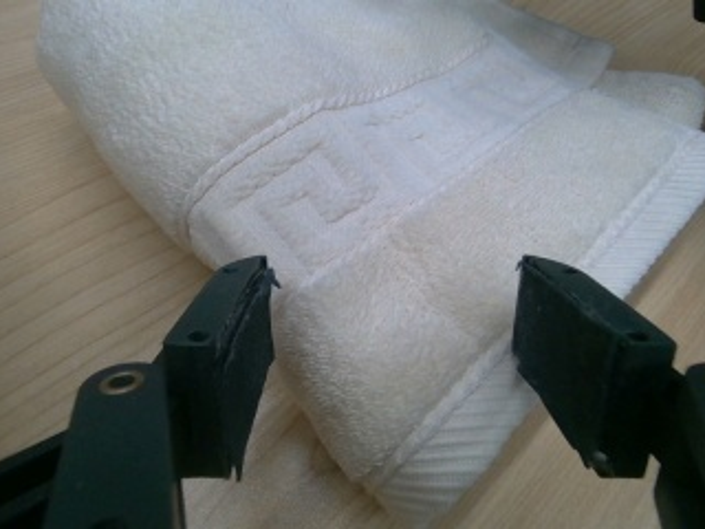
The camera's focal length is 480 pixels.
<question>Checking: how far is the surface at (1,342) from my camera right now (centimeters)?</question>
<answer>14.0 cm</answer>
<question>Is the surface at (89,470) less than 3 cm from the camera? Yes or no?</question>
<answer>no</answer>
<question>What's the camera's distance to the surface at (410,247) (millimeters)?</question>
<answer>122 mm</answer>
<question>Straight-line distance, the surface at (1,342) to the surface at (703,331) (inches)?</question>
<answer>9.2 in</answer>
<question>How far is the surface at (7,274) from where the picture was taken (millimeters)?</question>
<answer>152 mm</answer>
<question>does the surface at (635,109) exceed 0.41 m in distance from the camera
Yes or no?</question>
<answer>no</answer>
